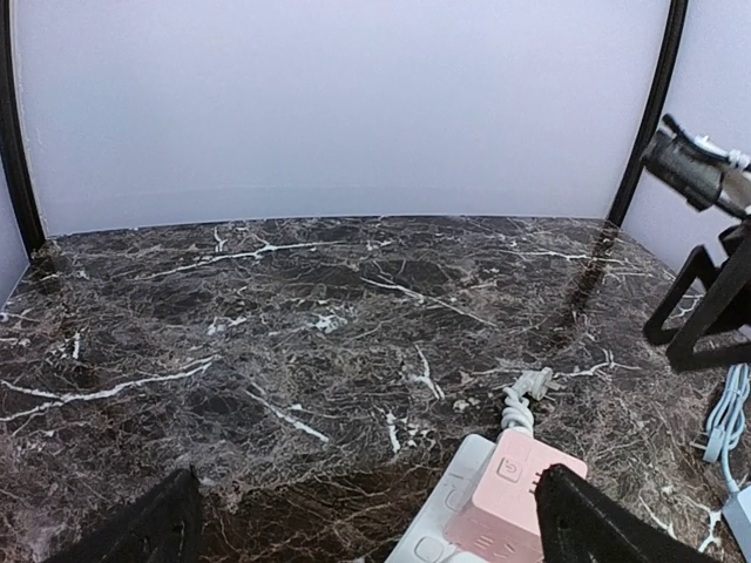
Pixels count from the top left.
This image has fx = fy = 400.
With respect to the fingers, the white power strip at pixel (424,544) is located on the right.
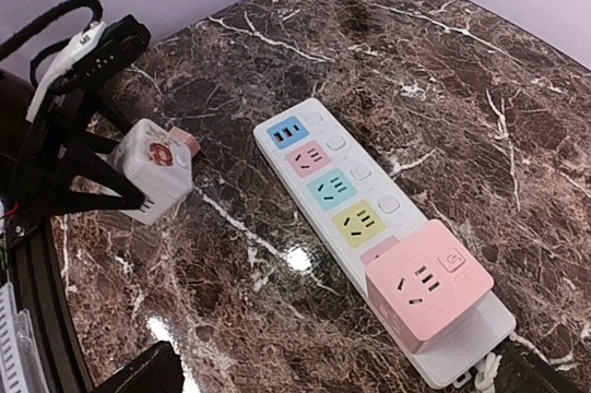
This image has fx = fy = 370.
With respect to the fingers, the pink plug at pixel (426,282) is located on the right.
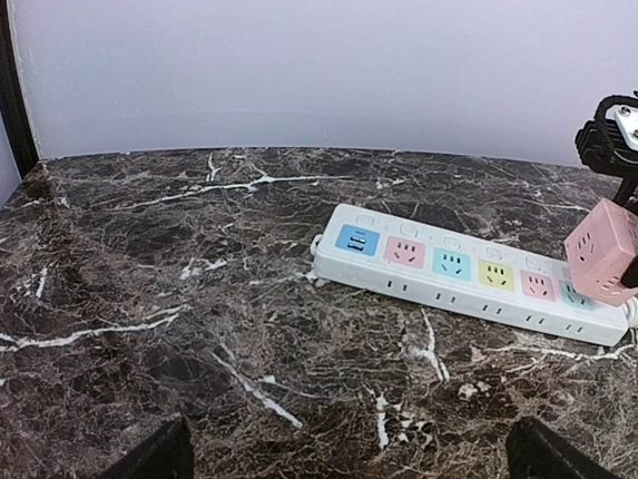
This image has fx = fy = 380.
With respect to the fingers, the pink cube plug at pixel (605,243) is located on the right.
